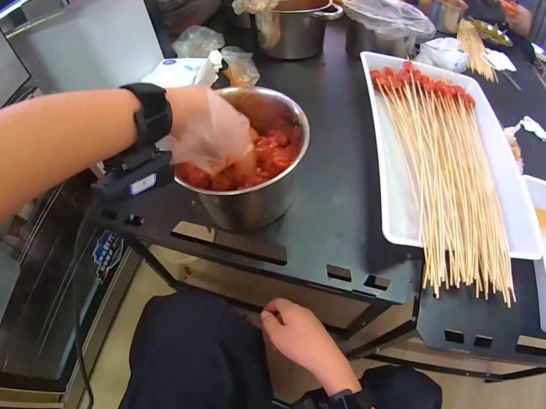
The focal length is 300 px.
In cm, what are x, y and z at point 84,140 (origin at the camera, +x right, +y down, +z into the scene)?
(-12.1, -4.5, 16.7)

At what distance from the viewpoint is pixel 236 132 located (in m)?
0.27

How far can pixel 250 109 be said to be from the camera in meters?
0.37

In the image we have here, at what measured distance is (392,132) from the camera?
43.9 cm

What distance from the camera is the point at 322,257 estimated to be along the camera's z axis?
1.155 ft

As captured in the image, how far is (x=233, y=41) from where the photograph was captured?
2.329ft

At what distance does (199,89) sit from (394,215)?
0.28 meters

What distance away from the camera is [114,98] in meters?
0.18

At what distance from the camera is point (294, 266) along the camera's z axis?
348 millimetres

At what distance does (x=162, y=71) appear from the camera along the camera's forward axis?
483 mm

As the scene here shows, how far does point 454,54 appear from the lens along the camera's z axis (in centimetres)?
51.4

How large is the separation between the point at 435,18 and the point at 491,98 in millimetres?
311

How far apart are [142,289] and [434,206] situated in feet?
2.38

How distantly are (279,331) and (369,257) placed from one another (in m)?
0.14

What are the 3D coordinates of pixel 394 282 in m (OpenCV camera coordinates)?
(0.146, 0.090, 0.334)

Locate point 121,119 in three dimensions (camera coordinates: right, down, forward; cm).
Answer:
(-9.9, -5.9, 18.0)
